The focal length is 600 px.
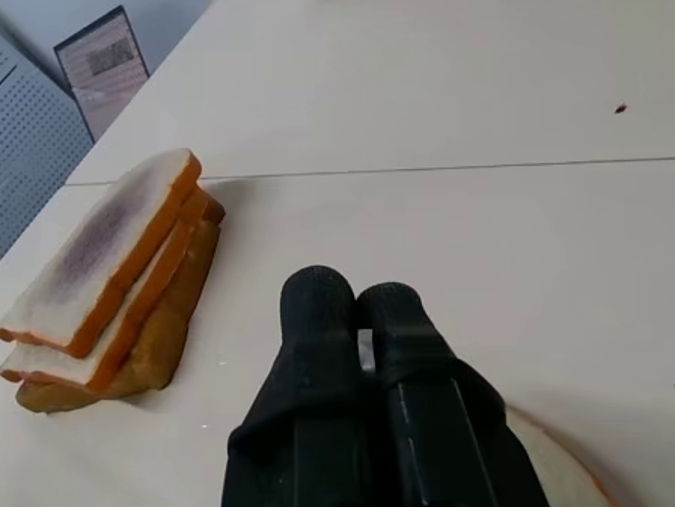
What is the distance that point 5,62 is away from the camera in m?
1.34

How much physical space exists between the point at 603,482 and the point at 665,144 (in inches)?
4.40

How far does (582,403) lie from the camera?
6.16 inches

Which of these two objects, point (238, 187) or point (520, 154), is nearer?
point (520, 154)

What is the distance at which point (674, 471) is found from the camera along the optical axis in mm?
136

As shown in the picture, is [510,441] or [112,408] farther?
[112,408]

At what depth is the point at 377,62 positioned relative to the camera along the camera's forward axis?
0.36 m

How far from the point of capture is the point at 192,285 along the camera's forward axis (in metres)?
0.30

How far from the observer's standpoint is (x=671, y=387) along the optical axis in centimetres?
14.8

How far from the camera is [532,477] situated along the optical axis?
0.208 ft

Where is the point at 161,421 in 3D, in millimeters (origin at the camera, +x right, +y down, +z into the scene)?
(-77, 74, 255)

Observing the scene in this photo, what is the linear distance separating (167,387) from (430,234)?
0.454 feet

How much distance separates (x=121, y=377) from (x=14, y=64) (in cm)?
136.7

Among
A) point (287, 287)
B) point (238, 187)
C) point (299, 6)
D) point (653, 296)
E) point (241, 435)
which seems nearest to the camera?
point (241, 435)

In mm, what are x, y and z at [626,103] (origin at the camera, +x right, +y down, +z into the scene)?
(101, -53, 218)

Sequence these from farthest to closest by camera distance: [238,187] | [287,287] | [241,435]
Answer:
[238,187]
[287,287]
[241,435]

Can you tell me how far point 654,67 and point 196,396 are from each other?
219mm

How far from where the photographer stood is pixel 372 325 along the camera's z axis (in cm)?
8.6

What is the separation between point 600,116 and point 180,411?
203mm

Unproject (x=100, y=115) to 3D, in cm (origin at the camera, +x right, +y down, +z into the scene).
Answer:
(-44.0, -25.6, 107.7)

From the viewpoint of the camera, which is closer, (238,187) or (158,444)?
(158,444)

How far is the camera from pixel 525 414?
0.16m

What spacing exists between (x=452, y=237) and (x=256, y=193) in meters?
0.15
